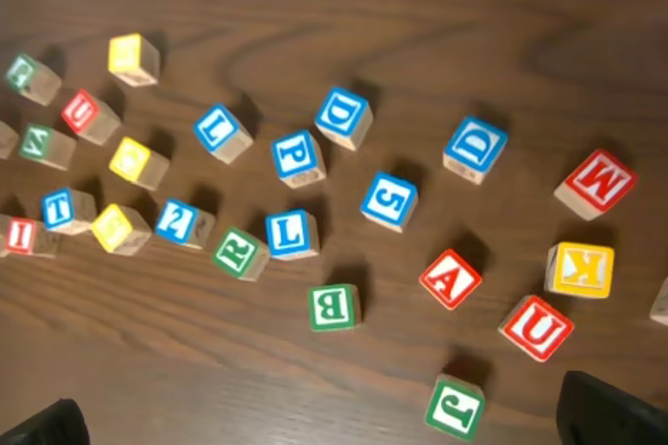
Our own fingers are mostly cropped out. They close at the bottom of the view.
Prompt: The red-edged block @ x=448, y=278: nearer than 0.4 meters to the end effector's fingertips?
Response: yep

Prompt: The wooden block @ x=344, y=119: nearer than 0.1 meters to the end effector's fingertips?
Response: nope

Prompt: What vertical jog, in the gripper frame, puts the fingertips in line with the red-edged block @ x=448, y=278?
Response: 0.068 meters down

